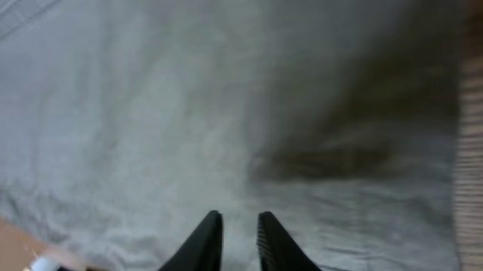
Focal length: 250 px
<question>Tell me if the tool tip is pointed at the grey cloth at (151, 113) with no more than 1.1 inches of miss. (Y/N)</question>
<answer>N.</answer>
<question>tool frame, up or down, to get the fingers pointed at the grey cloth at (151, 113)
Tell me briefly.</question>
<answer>Move the gripper up.</answer>
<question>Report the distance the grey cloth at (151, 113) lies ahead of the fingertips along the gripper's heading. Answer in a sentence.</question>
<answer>Projected onto the approach axis, the distance from the fingertips to the grey cloth at (151, 113) comes to 0.059 metres.</answer>
